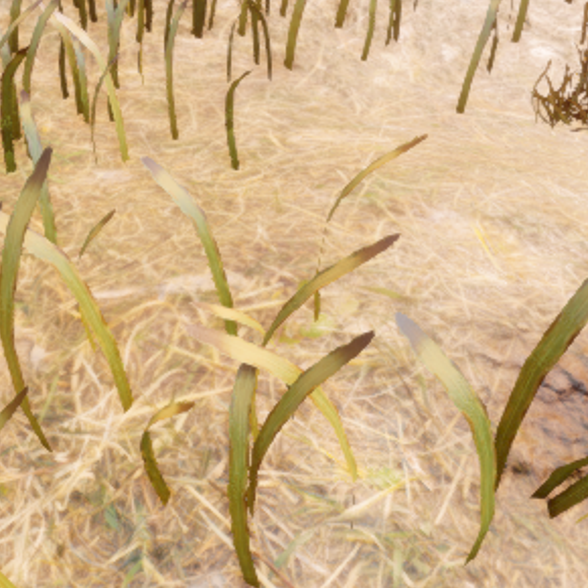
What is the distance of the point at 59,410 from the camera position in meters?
2.26

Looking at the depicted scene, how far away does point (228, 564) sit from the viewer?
1.92 metres

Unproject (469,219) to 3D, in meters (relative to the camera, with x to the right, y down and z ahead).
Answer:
(0.78, -0.35, 2.92)

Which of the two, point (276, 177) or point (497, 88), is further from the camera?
point (497, 88)

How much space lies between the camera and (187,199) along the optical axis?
198 cm

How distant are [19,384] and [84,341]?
64 cm

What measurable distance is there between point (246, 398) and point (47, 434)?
1.03 m

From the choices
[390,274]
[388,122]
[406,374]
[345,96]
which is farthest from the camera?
[345,96]

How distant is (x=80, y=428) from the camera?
221cm

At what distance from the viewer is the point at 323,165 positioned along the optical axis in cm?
355

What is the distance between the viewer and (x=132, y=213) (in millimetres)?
3245

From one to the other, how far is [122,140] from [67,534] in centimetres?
237

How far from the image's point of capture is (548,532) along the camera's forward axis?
6.41 feet

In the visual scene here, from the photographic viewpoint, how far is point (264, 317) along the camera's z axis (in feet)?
8.15

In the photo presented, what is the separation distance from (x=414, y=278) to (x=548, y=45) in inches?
158

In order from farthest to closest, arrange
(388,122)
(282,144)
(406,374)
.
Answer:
(388,122) > (282,144) > (406,374)

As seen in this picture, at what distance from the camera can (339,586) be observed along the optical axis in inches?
73.8

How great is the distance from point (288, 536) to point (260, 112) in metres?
3.22

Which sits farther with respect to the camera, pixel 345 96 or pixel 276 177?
pixel 345 96

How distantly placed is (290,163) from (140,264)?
4.02ft

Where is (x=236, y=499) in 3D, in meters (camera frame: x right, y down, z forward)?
(-0.14, 0.45, 1.56)

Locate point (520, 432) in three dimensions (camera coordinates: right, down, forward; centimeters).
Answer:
(68, 40, 212)

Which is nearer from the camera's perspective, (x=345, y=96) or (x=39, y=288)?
(x=39, y=288)
